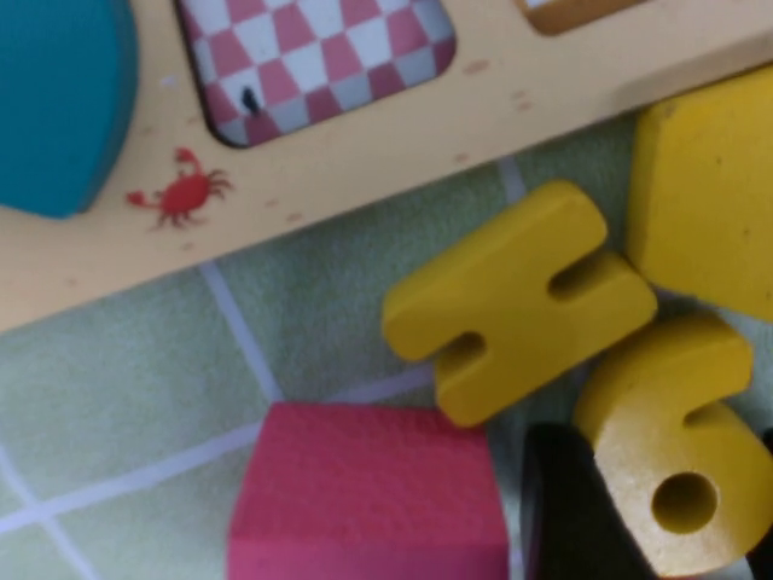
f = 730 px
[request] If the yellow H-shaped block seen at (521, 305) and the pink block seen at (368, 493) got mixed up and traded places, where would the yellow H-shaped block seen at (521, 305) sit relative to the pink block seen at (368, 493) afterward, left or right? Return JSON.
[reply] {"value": "left"}
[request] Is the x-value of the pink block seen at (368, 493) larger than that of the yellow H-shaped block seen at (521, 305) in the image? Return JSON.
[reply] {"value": "no"}
